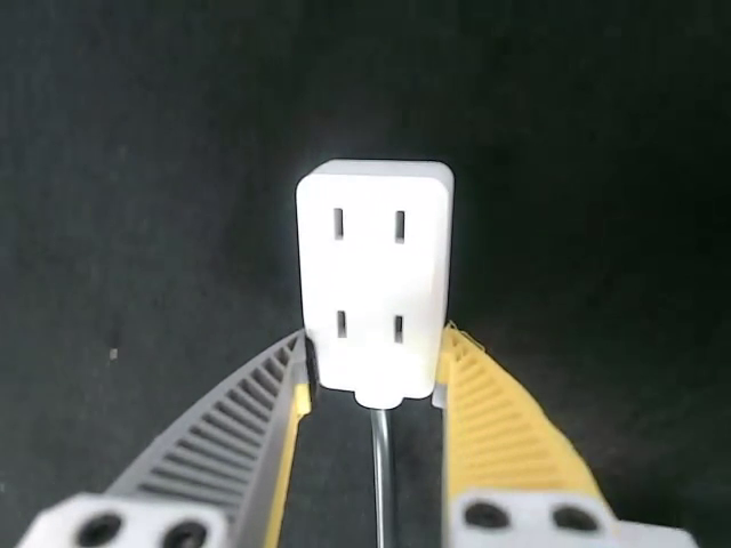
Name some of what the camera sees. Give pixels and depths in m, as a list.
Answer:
- outlet socket (376, 268): 0.102 m

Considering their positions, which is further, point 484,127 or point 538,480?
point 484,127

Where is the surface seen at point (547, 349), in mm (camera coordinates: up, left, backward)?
(-20, -47, -126)

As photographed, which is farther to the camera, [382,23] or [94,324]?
[94,324]

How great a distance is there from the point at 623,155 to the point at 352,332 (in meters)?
0.068

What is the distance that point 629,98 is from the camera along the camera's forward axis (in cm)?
10.7

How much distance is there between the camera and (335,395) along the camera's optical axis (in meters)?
0.139

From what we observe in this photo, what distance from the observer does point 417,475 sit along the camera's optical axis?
0.469ft

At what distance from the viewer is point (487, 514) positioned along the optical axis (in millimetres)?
73

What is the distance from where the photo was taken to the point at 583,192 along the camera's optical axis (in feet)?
0.374

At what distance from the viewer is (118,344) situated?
0.145 meters

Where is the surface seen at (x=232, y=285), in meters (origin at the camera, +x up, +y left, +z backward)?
(-0.005, 0.031, -0.134)

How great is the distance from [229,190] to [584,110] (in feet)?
0.268

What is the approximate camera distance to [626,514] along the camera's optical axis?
136 mm

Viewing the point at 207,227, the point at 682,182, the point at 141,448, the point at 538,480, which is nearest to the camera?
the point at 538,480

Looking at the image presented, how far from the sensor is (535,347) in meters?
0.127

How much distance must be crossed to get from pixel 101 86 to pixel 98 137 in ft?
0.040

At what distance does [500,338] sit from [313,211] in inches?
2.31
